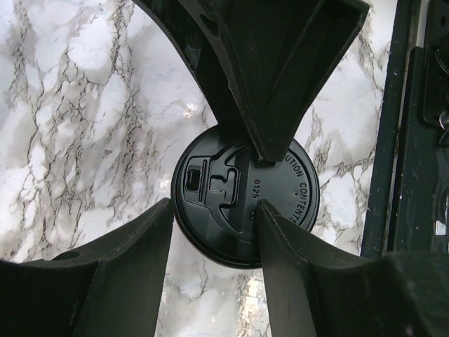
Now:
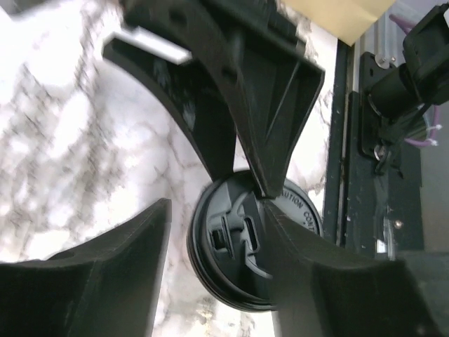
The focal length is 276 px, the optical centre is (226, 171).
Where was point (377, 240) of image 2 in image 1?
[435, 221]
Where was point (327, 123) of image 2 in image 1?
[381, 89]
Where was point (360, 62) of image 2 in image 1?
[429, 8]
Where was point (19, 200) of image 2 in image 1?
[70, 182]
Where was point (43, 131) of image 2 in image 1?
[86, 117]
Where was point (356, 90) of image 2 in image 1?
[421, 45]
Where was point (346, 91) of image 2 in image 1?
[407, 48]
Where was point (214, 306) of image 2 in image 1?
[249, 283]
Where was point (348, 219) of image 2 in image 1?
[401, 197]
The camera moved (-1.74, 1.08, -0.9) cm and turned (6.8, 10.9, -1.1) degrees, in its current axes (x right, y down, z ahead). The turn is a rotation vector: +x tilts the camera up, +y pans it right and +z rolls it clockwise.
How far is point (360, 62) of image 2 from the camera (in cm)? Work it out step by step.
Same point in image 1: (429, 8)
Lens distortion: small
Corrected for the turn = (429, 8) rotated by (-6.8, -10.9, 1.1) degrees = (351, 66)
Disparity in x = 351 - 360 = -9 px, too small to triangulate
Depth: about 44.9 cm
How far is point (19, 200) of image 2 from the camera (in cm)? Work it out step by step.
Same point in image 1: (70, 182)
Lens distortion: small
Corrected for the turn = (70, 182) rotated by (-6.8, -10.9, 1.1) degrees = (-12, 215)
Disparity in x = -12 - 19 = -31 px
Pixels from centre = -12 - 226 = -238 px
Depth = (focal length * move right - pixels from centre * move ahead) / disparity = (276 * (-1.74) - (-238) * (-0.9)) / (-31) = (-480.24 - 214.2) / (-31) = -694.44 / (-31) = 22.4 cm
